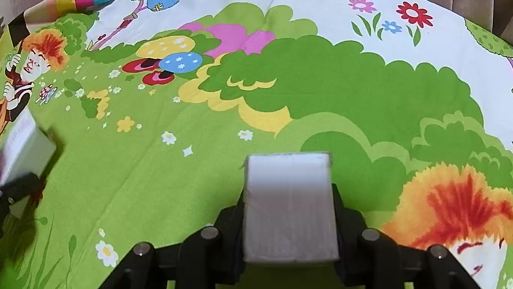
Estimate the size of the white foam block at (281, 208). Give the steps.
Actual size ≈ 3.2 cm
Edge pixels: (244, 210), (333, 207)
Size in pixels = √((333 - 244)² + (210 - 207)²) = 89 px
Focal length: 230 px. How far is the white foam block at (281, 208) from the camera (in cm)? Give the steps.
Depth = focal length × actual size / size in pixels = 230 × 3.2 / 89 = 8.3 cm
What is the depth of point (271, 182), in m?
0.086
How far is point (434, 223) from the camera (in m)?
0.112
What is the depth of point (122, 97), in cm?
18.2
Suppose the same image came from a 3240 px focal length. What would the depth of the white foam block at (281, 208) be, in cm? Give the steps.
Depth = focal length × actual size / size in pixels = 3240 × 3.2 / 89 = 116.5 cm
